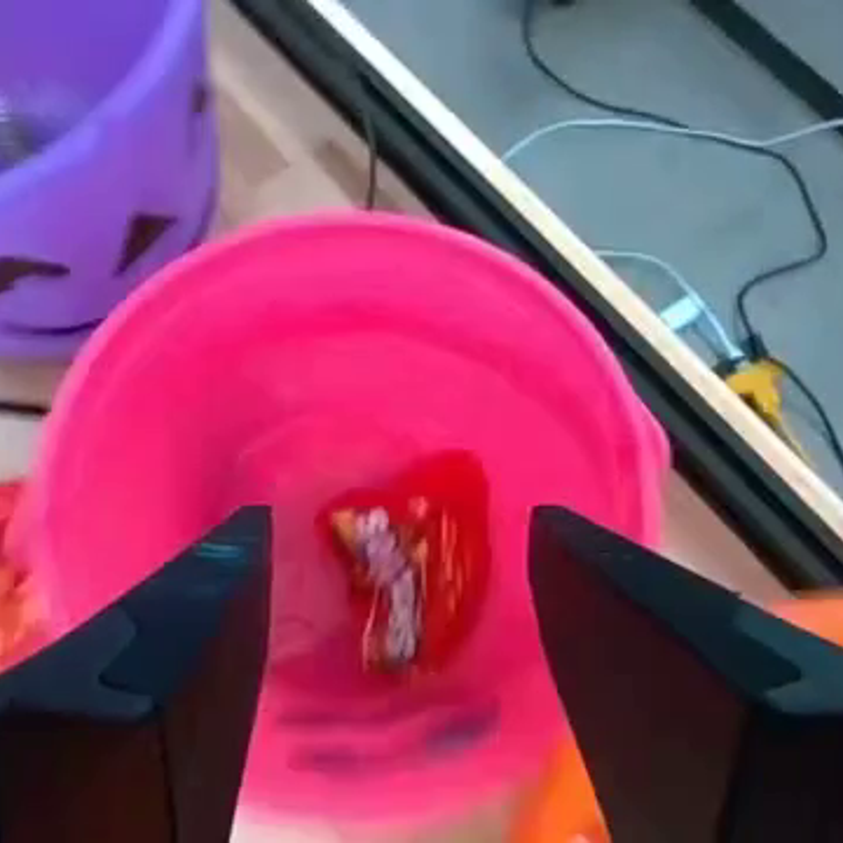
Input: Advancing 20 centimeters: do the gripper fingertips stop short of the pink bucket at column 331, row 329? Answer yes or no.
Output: No
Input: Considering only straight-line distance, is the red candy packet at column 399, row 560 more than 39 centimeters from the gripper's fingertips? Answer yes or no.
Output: No
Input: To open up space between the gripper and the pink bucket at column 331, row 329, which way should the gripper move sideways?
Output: Right
